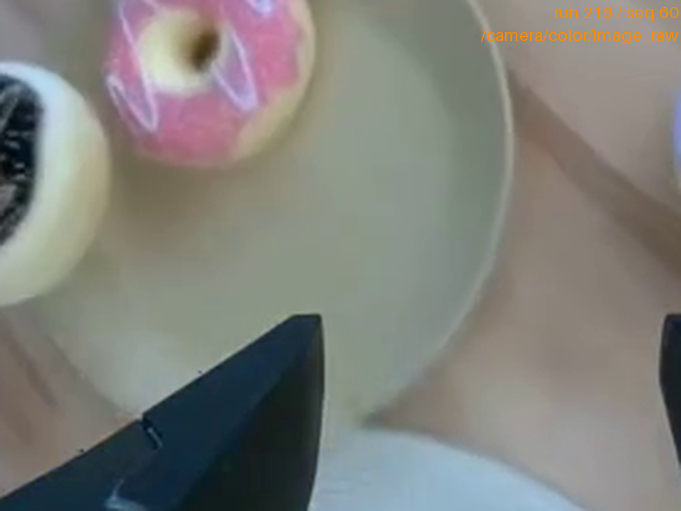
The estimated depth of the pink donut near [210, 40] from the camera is 11.3 in.
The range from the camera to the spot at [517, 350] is 10.4 in.
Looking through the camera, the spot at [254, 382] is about 3.3 in away.
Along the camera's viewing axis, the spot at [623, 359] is 9.9 in out.
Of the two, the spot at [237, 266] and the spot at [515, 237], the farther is the spot at [237, 266].
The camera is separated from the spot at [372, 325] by 11.3 in.
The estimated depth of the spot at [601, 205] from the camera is 10.0 in.
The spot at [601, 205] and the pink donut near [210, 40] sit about 5.8 in from each other.
